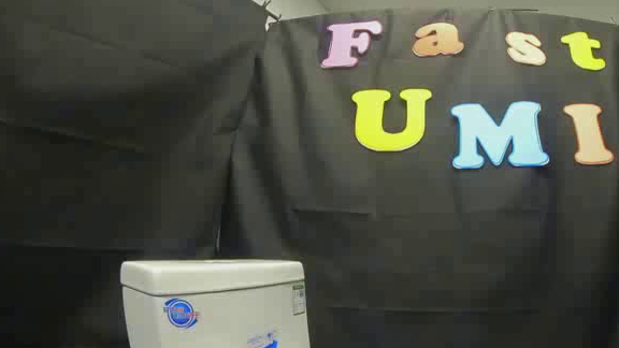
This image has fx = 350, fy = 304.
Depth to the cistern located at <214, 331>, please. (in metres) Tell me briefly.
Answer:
It's 0.45 m away.
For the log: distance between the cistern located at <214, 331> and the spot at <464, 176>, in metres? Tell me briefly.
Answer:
Approximately 1.07 m.
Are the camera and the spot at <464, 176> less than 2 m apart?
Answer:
yes
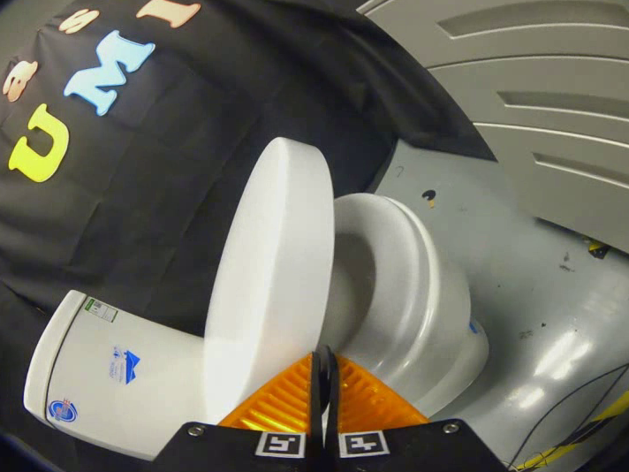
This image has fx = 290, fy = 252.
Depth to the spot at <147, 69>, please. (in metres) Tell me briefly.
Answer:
It's 0.79 m away.
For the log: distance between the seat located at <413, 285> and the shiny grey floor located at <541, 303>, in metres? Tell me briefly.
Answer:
Approximately 0.42 m.
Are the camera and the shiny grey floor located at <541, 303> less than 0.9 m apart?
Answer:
yes
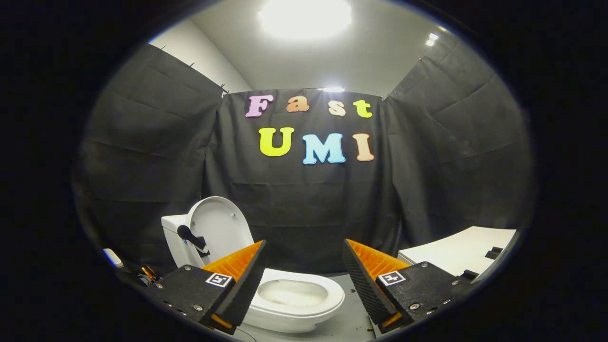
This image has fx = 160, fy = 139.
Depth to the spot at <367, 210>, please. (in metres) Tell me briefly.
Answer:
It's 1.25 m away.
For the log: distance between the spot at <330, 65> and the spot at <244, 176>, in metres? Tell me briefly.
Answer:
Approximately 2.55 m.
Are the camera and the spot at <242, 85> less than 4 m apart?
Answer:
yes
